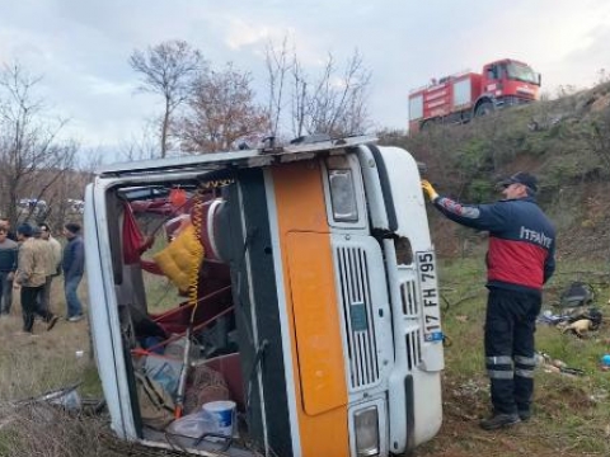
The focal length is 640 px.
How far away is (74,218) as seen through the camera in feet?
59.7

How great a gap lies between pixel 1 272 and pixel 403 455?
764 centimetres

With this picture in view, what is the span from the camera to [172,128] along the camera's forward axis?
25.5 metres

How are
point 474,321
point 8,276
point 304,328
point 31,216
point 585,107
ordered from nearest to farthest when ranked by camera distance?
point 304,328
point 474,321
point 8,276
point 31,216
point 585,107

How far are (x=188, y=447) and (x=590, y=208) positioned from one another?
13.9 meters

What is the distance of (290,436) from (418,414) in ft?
2.33

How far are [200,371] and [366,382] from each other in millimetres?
1248

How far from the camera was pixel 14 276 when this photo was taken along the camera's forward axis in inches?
367

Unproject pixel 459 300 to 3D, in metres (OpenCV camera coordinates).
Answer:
(2.09, 0.97, 8.61)

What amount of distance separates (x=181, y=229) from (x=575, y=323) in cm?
430

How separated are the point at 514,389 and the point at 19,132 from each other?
542 inches

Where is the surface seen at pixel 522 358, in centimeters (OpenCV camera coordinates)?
(146, 87, 426)

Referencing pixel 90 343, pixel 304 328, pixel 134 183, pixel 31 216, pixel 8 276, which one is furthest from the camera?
pixel 31 216

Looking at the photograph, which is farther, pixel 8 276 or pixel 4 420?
pixel 8 276

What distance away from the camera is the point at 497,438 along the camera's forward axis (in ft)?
13.1

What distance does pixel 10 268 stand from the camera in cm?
940

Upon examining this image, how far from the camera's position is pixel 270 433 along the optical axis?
10.6ft

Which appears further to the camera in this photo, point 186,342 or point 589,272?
point 589,272

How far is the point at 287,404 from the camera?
3154 mm

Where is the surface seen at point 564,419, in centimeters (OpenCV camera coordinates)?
(172, 127, 422)

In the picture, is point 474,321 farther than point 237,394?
Yes

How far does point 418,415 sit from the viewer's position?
3380 millimetres

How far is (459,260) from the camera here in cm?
1366
